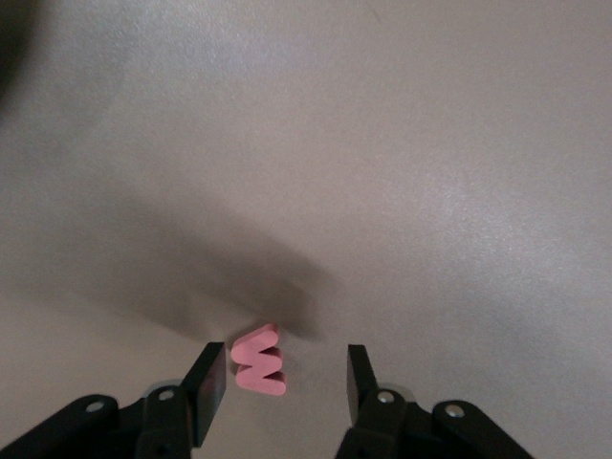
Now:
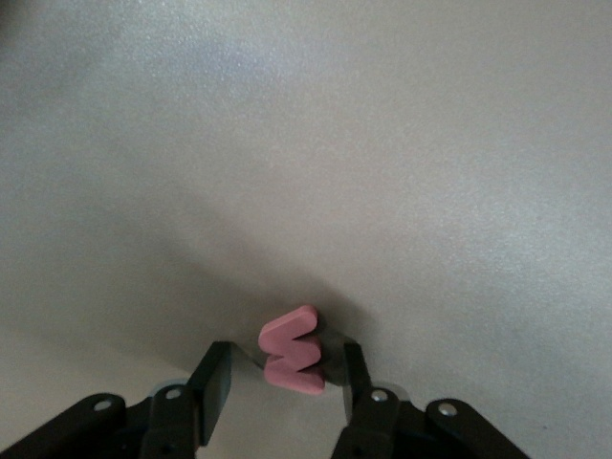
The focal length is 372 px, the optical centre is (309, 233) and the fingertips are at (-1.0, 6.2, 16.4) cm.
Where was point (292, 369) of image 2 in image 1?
[258, 376]
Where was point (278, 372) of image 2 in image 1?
[247, 378]
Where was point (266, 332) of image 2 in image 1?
[237, 345]
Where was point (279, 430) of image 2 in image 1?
[249, 425]
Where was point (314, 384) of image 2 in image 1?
[277, 387]
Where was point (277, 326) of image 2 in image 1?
[246, 341]
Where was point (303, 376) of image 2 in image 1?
[268, 381]
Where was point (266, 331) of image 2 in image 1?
[237, 344]
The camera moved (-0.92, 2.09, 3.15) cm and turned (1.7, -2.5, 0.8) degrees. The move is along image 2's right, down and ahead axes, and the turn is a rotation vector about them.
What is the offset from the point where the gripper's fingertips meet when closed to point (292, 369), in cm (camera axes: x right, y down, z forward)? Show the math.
In image 1: (258, 376)
Lens distortion: small
With the camera's turn undone = (258, 376) rotated by (-1.7, 2.5, -0.8) degrees = (276, 389)
Parallax in y = 389 - 369 = 20 px
Pixels from centre = 389 - 233 = 156 px
Depth = (focal length * move down - pixels from centre * move ahead) / parallax = (372 * 2.09 - 156 * 3.15) / 20 = (777.48 - 491.4) / 20 = 286.08 / 20 = 14.3 cm
Right of the camera = (x - centre x) * depth / focal length = (292 - 309) * 14.3 / 372 = -0.7 cm
Down from the camera = (y - centre y) * depth / focal length = (369 - 233) * 14.3 / 372 = 5.2 cm
Offset = (right, down, depth) - fingertips = (-0.7, 5.2, 14.3) - (-1.0, 6.2, 16.4) = (0.3, -1.0, -2.1) cm
Between the fingers? maybe
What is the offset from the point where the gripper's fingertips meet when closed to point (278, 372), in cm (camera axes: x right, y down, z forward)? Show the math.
In image 1: (247, 378)
Lens distortion: small
With the camera's turn undone = (247, 378) rotated by (-1.7, 2.5, -0.8) degrees = (265, 391)
Parallax in y = 391 - 372 = 19 px
Pixels from centre = 391 - 233 = 158 px
Depth = (focal length * move down - pixels from centre * move ahead) / parallax = (372 * 2.09 - 158 * 3.15) / 19 = (777.48 - 497.7) / 19 = 279.78 / 19 = 14.7 cm
Right of the camera = (x - centre x) * depth / focal length = (278 - 309) * 14.7 / 372 = -1.2 cm
Down from the camera = (y - centre y) * depth / focal length = (372 - 233) * 14.7 / 372 = 5.5 cm
Offset = (right, down, depth) - fingertips = (-1.2, 5.5, 14.7) - (-1.0, 6.2, 16.4) = (-0.2, -0.7, -1.7) cm
Between the fingers? yes
